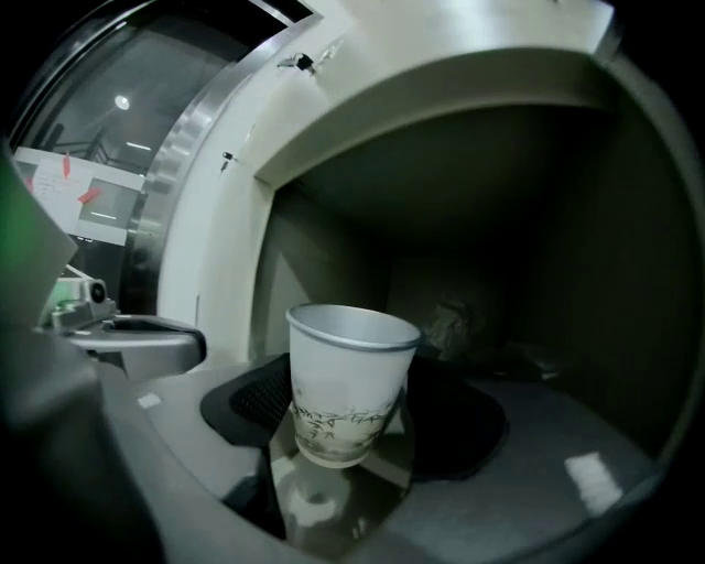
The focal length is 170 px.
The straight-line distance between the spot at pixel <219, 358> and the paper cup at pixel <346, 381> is 0.154 m.
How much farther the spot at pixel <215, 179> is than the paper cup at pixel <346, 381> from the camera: 0.278 m.
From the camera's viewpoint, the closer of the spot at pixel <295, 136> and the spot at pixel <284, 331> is the spot at pixel <295, 136>.
